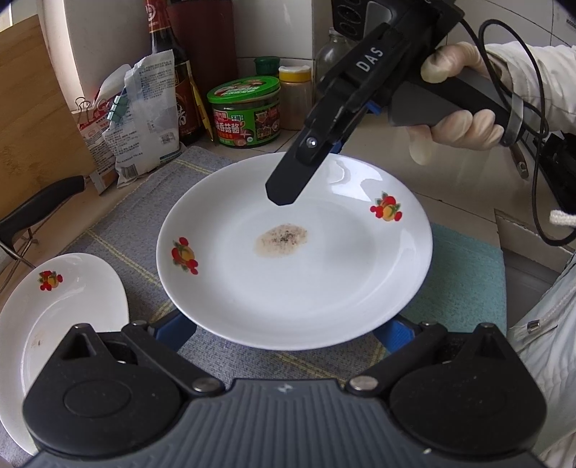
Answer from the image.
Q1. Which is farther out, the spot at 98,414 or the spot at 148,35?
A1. Comparing how far the spot at 98,414 and the spot at 148,35 are from the camera, the farther is the spot at 148,35.

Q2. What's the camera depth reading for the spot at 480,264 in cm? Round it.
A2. Measured from the camera, the spot at 480,264 is 21 centimetres away.

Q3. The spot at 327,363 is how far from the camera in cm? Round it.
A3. Along the camera's viewing axis, the spot at 327,363 is 16 centimetres out.

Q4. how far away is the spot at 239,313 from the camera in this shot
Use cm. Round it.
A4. Judging by eye, the spot at 239,313 is 14 centimetres from the camera.

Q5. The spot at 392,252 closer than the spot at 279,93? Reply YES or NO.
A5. YES

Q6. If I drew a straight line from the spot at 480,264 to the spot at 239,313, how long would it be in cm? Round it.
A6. The spot at 480,264 and the spot at 239,313 are 22 centimetres apart.

